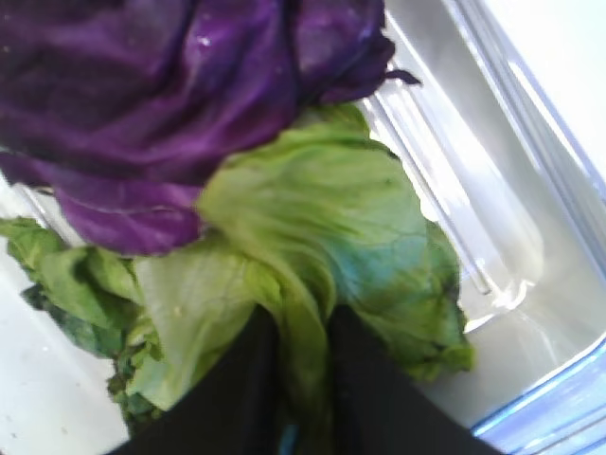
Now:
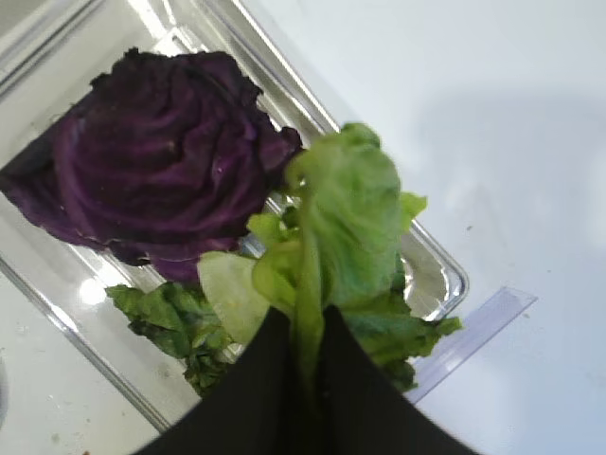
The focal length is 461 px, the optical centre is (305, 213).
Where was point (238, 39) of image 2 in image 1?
out of view
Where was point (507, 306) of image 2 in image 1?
out of view
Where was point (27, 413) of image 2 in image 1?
out of view
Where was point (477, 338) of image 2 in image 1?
out of view
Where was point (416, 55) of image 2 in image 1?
out of view
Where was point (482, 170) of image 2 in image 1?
out of view
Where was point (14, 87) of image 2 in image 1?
out of view
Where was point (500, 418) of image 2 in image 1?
out of view
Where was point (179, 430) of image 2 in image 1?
on the gripper
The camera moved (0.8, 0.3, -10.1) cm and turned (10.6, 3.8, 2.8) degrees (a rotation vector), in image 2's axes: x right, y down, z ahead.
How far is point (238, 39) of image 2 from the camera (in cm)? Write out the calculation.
Match in image 1: out of view, so can't triangulate
Estimated depth ≈ 23.7 cm
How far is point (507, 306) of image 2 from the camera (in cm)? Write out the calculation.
Match in image 1: out of view, so can't triangulate
Estimated depth ≈ 25.4 cm
